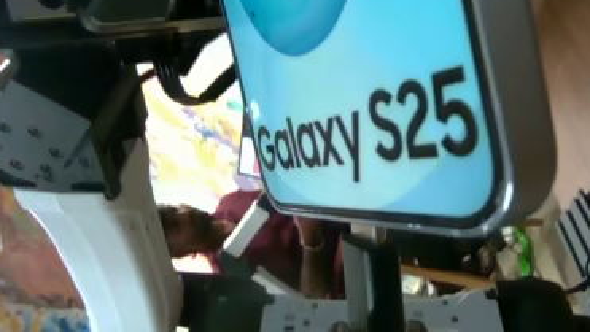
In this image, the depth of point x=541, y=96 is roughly 4.5 cm.
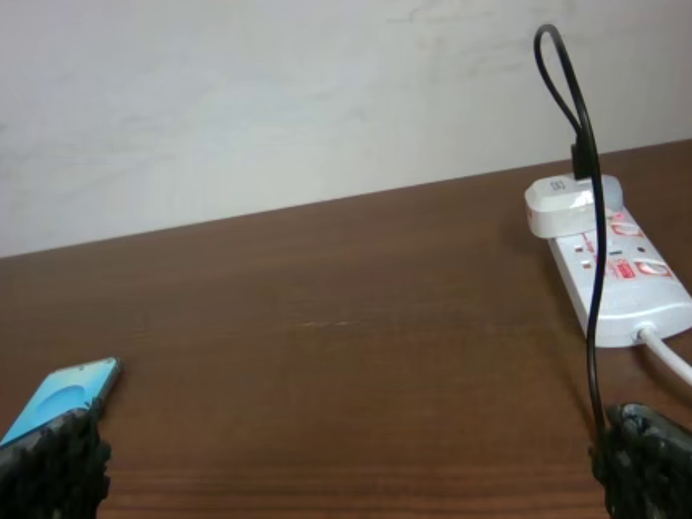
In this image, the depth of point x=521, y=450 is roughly 28.3 cm.
